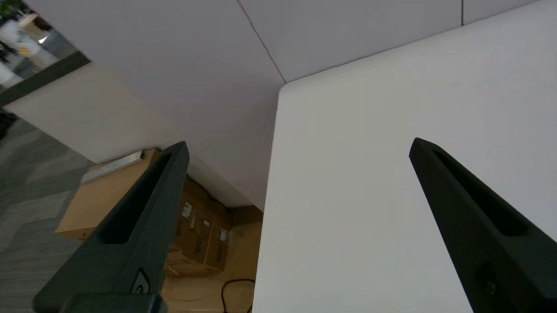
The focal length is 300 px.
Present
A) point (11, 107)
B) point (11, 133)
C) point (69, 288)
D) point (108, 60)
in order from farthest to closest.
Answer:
point (11, 133), point (11, 107), point (108, 60), point (69, 288)

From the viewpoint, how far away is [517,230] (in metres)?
0.079

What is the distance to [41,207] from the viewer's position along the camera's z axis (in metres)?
2.625

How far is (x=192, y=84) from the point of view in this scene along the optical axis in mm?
801

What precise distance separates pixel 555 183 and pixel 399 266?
8.88 inches

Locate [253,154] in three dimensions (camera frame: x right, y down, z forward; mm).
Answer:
(-90, -6, 1054)

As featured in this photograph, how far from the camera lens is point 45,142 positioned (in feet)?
11.546

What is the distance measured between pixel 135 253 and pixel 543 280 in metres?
0.095

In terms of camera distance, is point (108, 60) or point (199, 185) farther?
point (199, 185)

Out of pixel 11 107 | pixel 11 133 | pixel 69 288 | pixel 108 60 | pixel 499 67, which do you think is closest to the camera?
pixel 69 288

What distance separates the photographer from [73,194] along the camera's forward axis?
248.9 centimetres

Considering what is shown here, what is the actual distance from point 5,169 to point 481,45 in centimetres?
478.2

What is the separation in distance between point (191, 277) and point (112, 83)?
1.004 metres

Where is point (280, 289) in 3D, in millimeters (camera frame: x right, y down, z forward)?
(3, 207, 453)

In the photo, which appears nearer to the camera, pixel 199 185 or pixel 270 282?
pixel 270 282

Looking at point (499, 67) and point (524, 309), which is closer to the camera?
point (524, 309)

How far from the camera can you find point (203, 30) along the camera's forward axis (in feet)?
2.160

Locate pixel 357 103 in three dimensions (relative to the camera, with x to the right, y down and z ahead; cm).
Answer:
(16.3, -10.8, 60.9)

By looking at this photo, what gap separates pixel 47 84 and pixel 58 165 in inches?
102.15

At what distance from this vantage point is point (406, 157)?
19.27 inches

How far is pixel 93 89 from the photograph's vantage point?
2.929 ft

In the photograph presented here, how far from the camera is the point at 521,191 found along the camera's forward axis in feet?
1.263

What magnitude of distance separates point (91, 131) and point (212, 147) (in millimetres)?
450
